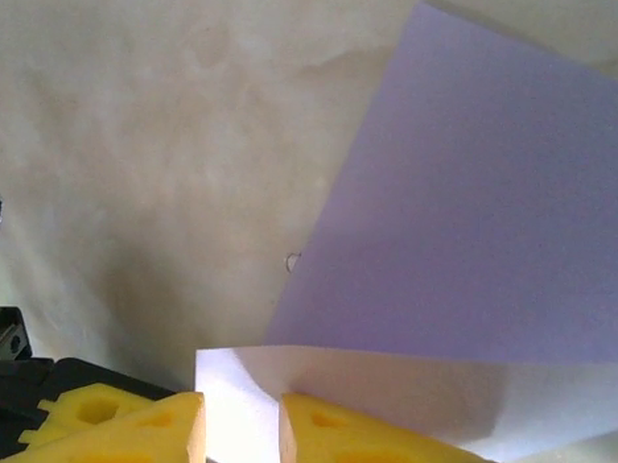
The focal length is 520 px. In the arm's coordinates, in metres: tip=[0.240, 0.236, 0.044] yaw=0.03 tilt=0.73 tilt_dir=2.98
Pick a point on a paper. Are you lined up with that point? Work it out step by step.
Paper: at (478, 244)
Where the gripper would land, going straight down: (284, 388)
Offset right in the picture ≈ 0.026 m
Offset up in the picture ≈ 0.030 m
Picture right, in the arm's axes = (cos(yaw), sin(yaw)) = (cos(0.03), sin(0.03)) = (1.000, 0.030)
Picture up, in the arm's axes = (-sin(yaw), cos(yaw)) = (-0.030, 1.000)
Move = offset right × picture right + offset up × picture up = 0.026 × (1.000, 0.030) + 0.030 × (-0.030, 1.000) = (0.025, 0.031) m
New position = tip + move = (0.240, 0.236) + (0.025, 0.031) = (0.265, 0.267) m
Distance to move = √(0.025² + 0.031²) = 0.040 m
Lined up (within 0.02 m)? 0.040 ≥ 0.02, so no
